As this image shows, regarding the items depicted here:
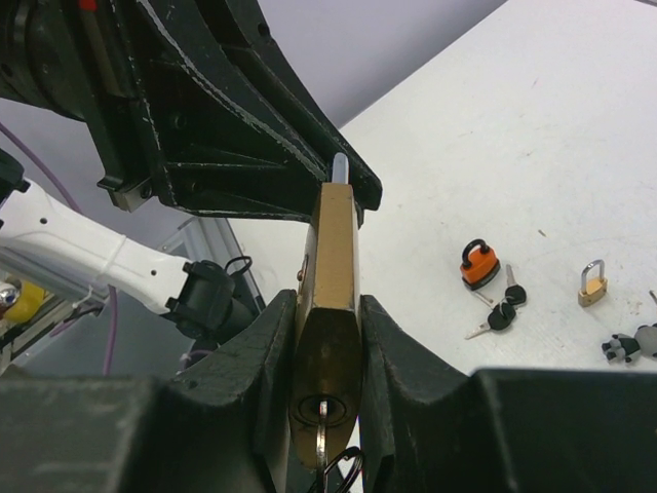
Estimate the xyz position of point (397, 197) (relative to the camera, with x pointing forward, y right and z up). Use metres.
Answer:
(0.650, 0.102, 0.071)

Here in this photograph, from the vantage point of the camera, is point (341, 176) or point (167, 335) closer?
point (341, 176)

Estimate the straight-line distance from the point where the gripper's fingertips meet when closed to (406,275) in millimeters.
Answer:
441

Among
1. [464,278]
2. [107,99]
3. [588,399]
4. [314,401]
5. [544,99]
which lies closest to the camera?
[588,399]

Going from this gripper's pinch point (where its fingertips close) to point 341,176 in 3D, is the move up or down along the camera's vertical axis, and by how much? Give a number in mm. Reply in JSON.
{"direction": "up", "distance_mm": 45}

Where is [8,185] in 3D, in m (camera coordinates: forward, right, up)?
(0.438, -0.315, 0.060)

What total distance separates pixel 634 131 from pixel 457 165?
216 mm

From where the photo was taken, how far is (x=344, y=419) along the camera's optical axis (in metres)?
0.102

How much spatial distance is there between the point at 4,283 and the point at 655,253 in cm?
107.1

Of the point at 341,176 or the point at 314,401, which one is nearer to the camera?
the point at 314,401

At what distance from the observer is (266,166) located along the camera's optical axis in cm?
17.4

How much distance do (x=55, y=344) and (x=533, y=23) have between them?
39.76 inches

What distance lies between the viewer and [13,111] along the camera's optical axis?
603 millimetres

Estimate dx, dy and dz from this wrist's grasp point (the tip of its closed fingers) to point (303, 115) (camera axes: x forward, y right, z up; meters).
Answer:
(0.022, -0.009, 0.068)

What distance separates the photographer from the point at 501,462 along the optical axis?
3.4 centimetres

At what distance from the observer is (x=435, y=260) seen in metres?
0.569

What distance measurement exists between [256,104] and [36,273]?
0.750 m

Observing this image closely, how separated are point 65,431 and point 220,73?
14.4 cm

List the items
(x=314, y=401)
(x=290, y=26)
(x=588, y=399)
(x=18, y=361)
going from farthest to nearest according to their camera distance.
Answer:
(x=18, y=361) → (x=290, y=26) → (x=314, y=401) → (x=588, y=399)

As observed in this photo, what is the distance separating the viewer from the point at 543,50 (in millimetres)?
668

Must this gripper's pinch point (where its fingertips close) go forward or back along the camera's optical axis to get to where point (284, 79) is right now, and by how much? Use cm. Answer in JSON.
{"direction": "forward", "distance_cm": 2.2}

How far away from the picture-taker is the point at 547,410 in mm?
32

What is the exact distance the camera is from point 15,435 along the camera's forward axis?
3.1 centimetres

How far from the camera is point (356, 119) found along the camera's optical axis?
2.561 ft

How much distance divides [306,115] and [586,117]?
54.5cm

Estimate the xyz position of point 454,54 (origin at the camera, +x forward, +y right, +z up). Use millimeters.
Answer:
(755, 216, 328)

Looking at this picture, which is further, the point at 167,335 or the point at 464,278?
the point at 167,335
